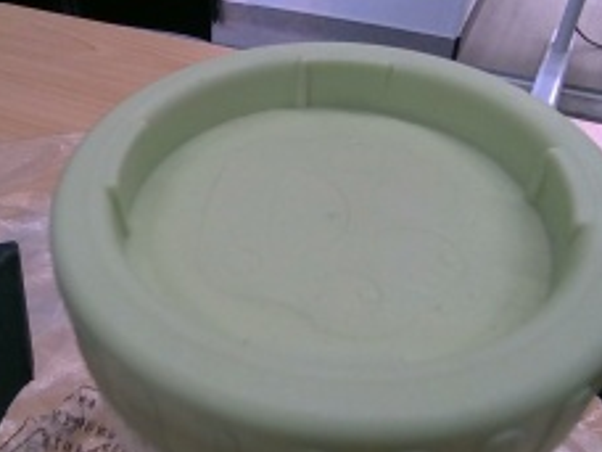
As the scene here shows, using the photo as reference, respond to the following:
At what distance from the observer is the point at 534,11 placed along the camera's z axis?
1976mm

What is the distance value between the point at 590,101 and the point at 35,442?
1731 mm

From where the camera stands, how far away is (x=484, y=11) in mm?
1977

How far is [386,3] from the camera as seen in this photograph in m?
1.662

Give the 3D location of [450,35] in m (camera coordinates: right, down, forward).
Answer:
(0.423, -0.544, 1.684)

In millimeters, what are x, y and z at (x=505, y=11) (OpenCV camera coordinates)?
(679, -714, 1977)

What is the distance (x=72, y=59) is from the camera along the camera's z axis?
1.294 ft

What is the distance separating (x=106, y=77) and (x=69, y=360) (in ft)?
0.762

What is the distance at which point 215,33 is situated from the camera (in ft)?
5.501

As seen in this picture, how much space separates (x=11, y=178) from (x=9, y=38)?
25.7 cm

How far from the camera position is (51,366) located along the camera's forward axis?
0.201 metres

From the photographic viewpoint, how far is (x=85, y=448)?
0.595 feet

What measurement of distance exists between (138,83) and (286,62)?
0.993 ft

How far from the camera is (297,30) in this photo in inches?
68.04
